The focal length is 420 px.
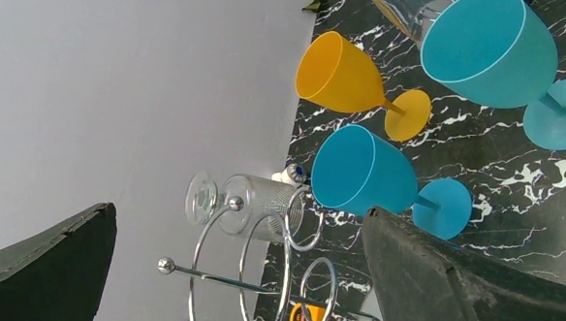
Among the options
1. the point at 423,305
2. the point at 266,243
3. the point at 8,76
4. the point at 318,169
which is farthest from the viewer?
the point at 266,243

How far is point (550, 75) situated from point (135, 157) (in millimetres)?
536

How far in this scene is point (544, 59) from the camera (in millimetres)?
337

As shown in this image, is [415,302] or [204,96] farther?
[204,96]

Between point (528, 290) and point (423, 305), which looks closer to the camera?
point (528, 290)

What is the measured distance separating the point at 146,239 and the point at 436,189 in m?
0.421

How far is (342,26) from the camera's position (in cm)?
79.6

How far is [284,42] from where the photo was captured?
2.769 ft

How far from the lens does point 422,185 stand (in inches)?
21.19

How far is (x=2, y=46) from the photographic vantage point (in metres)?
0.550

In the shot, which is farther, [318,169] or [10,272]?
[318,169]

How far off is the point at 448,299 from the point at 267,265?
2.186ft

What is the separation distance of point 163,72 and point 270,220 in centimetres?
38.7

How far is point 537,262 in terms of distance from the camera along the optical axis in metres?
0.407

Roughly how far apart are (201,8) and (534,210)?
59.9 cm

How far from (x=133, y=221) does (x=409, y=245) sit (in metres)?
0.584

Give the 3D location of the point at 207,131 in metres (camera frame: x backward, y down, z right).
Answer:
(-0.723, -0.051, -0.132)

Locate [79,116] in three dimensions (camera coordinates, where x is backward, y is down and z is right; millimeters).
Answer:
(-603, -66, -305)

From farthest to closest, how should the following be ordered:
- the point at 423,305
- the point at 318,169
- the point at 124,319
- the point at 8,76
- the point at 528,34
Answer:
the point at 124,319 → the point at 8,76 → the point at 318,169 → the point at 528,34 → the point at 423,305

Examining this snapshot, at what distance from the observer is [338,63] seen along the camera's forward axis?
47.3 cm

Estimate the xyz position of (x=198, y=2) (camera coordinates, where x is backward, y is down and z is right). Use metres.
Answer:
(-0.743, -0.284, -0.154)

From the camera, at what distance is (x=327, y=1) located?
0.877 m

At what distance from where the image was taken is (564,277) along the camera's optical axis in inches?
15.22
